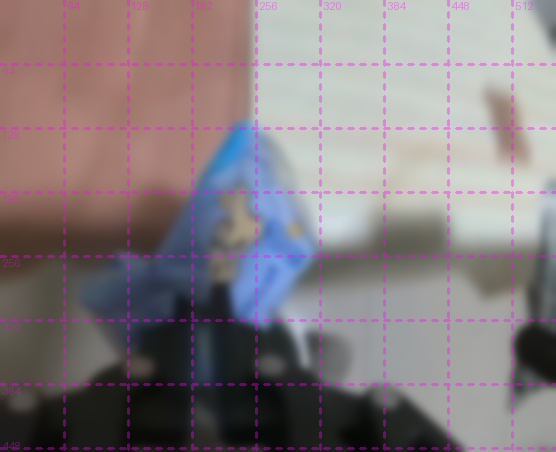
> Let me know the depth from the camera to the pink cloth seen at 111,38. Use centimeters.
24.3 cm.
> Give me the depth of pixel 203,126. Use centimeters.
24.0 cm.
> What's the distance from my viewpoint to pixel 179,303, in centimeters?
11.1 cm.
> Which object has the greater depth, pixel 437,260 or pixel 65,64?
Pixel 437,260.
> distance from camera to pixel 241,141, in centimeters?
15.4 cm.
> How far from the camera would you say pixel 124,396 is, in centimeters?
6.4 cm.
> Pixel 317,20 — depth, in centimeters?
28.2 cm.
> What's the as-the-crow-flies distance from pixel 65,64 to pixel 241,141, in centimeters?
18.4 cm.
